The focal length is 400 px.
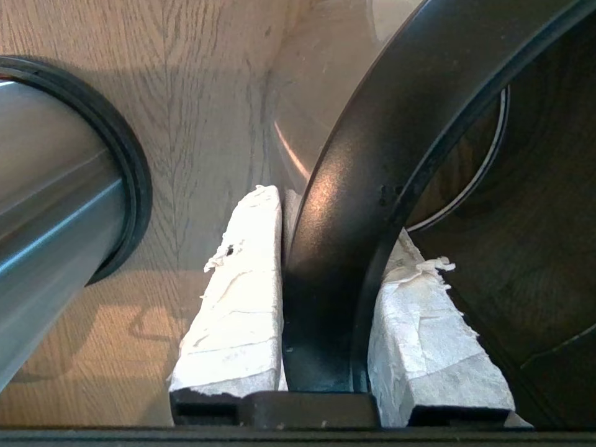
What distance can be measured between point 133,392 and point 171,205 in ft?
0.831

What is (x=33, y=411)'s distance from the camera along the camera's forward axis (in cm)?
48.6

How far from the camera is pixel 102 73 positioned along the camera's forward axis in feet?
1.230

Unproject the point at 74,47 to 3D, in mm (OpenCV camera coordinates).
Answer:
(-209, -165, 367)

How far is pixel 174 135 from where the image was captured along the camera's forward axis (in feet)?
1.289

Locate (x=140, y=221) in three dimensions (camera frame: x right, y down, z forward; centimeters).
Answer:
(-16.3, -0.2, 41.1)

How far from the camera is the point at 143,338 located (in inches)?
18.29

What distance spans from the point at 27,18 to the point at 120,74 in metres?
0.090

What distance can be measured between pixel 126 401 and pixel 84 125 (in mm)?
339

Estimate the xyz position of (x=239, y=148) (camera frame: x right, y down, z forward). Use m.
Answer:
(-0.059, -0.076, 0.405)

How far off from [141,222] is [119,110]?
113mm

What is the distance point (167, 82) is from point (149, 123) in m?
0.044

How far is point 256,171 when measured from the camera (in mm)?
418

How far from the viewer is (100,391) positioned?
48.5cm

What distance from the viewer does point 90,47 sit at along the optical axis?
36.8 cm

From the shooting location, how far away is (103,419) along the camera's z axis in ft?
1.651

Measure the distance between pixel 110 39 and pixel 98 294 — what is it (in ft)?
0.872

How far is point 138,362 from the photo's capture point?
476 mm
